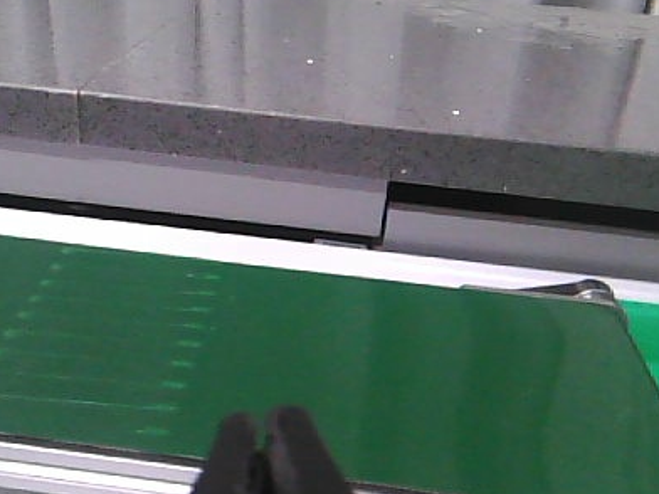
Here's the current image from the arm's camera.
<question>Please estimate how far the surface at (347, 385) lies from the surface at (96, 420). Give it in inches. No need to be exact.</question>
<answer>4 inches</answer>
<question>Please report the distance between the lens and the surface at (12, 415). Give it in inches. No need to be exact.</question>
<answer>11 inches</answer>
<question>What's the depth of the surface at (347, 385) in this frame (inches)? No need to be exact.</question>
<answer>13 inches</answer>
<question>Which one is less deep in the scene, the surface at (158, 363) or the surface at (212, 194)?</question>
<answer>the surface at (158, 363)</answer>
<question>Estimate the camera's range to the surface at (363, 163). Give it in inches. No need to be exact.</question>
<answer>23 inches</answer>
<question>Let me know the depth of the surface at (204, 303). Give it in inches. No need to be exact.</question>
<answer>15 inches</answer>
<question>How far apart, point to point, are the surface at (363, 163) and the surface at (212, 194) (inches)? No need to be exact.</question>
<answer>5 inches</answer>
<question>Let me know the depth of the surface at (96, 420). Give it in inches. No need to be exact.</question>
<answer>12 inches</answer>
